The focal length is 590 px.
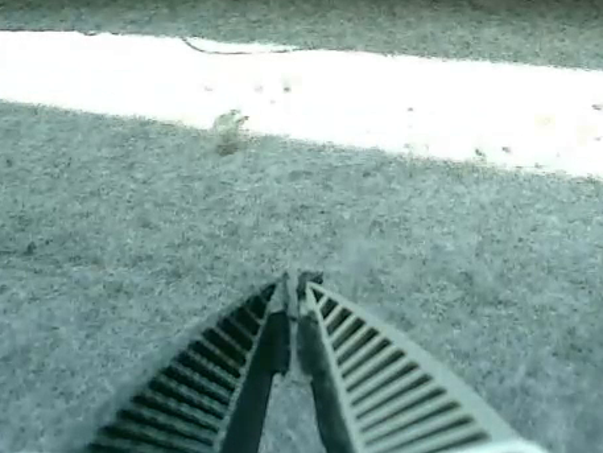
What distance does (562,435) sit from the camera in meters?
0.197

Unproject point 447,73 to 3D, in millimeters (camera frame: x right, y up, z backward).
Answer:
(78, 82, -312)

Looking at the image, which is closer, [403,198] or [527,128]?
[403,198]

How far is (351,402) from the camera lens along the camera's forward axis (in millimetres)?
91

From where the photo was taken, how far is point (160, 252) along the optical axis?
0.798 feet

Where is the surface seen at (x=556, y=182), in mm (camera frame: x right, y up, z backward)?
(115, 20, -264)

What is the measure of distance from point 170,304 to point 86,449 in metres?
0.150

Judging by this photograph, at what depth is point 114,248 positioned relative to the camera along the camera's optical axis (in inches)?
9.64

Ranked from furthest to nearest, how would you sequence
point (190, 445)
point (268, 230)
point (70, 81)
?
point (70, 81) > point (268, 230) > point (190, 445)

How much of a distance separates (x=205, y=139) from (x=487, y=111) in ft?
0.461

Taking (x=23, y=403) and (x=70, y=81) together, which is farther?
(x=70, y=81)

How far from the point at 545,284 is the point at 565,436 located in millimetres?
58

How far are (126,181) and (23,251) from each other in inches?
1.98

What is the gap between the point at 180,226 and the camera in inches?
9.89

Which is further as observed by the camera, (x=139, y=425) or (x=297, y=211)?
(x=297, y=211)

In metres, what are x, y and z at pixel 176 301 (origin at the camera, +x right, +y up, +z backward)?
(-0.048, -0.028, -0.229)

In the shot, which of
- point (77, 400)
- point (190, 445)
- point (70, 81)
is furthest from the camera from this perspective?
point (70, 81)

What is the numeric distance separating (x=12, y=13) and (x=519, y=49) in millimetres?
291

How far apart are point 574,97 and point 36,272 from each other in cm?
26.6

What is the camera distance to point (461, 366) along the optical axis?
212 millimetres

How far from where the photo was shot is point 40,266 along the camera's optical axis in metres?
0.240

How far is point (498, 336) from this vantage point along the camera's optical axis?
21.9cm

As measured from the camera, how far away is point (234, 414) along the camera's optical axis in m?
0.090
